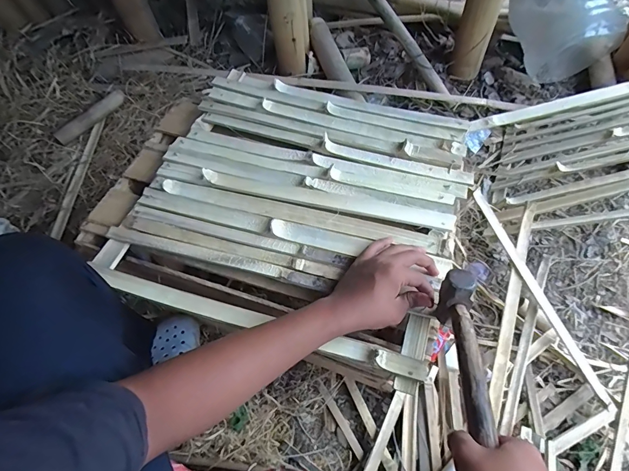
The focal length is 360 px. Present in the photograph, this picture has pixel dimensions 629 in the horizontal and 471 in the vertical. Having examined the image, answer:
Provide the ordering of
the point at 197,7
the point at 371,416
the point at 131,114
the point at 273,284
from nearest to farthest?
the point at 273,284 < the point at 371,416 < the point at 131,114 < the point at 197,7

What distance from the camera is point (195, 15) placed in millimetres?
1241

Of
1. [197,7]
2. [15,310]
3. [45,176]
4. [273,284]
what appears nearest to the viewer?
[15,310]

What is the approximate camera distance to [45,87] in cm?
109.7

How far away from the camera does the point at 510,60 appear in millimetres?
1173

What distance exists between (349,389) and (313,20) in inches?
43.89

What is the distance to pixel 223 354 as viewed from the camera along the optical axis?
403 mm

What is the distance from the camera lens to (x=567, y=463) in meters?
0.726

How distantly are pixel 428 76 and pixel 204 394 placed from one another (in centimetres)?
109.1

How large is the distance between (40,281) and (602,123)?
47.68 inches

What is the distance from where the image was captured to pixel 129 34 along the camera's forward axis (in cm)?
117.3

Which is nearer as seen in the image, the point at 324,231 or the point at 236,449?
the point at 324,231

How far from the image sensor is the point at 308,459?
2.395ft

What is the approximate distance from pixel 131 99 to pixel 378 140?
2.818 ft

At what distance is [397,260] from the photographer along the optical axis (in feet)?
1.549

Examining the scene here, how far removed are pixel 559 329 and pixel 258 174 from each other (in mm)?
723

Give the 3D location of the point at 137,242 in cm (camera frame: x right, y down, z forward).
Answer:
(-27.1, 1.1, 54.9)

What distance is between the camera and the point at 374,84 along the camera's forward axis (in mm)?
1150

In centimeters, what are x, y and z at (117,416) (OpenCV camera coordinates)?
(-18.5, 16.9, 33.6)

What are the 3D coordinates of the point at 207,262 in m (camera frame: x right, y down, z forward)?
(-0.161, 0.041, 0.538)

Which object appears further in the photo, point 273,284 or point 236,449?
point 236,449

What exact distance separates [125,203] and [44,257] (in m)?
0.221

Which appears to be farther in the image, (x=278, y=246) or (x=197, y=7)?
(x=197, y=7)
